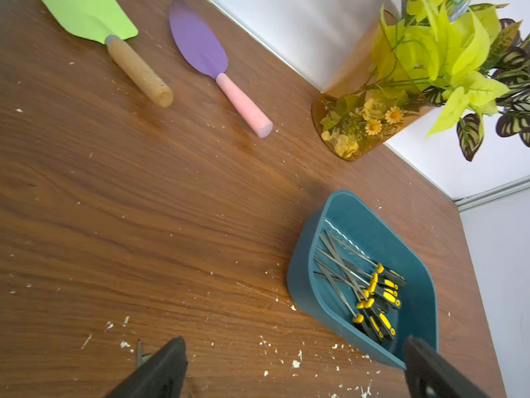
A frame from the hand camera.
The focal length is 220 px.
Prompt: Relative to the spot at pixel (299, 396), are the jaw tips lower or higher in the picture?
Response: In the picture, the jaw tips appear higher than the spot at pixel (299, 396).

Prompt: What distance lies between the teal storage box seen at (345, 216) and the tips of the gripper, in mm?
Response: Estimated at 274 millimeters.

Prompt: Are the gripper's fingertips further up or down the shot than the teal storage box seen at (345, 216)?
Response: The gripper's fingertips are further down in the shot.

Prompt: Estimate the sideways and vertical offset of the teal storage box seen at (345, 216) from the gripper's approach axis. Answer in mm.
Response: Move 84 millimeters right and 71 millimeters down.

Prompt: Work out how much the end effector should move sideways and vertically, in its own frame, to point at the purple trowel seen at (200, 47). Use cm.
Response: Shift 13.2 centimeters left and 14.6 centimeters up.

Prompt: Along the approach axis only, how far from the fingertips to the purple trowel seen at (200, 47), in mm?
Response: Around 326 millimeters forward.

